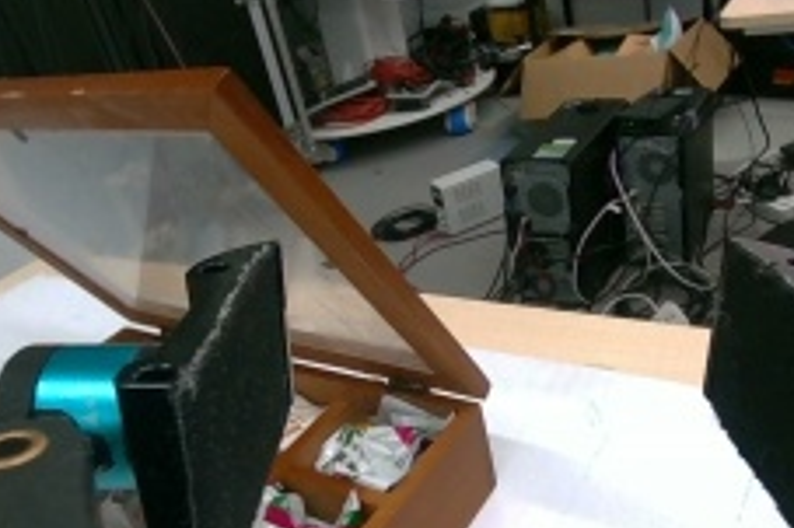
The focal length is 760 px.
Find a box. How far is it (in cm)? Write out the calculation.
Pixel: (585, 68)
Edge pixels: (527, 80), (727, 47)
Apparent size = sqrt((727 - 527)^2 + (80 - 47)^2) = 203 px
Physical size: about 65.5 cm
Depth = focal length * physical size / apparent size = 760 * 65.5 / 203 = 245.2 cm
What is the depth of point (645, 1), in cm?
294.5
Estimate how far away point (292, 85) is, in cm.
281.2
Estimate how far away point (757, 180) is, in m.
2.014
